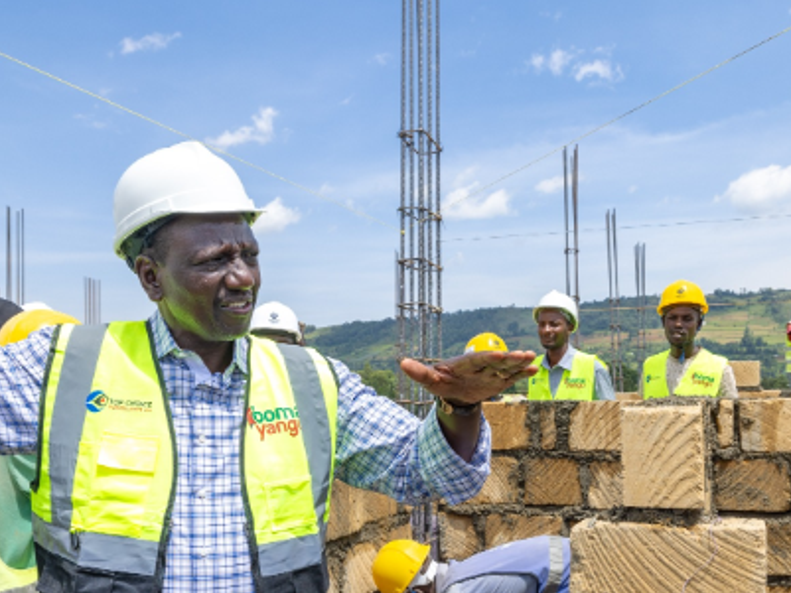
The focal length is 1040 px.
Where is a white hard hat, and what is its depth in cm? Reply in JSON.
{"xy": [176, 190], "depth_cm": 189.0}
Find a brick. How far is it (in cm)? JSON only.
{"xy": [671, 570], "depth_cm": 204.6}
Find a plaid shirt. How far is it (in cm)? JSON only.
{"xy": [200, 430], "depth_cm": 188.3}
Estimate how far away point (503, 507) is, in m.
3.776
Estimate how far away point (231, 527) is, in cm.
183.6
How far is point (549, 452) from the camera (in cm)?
367.1
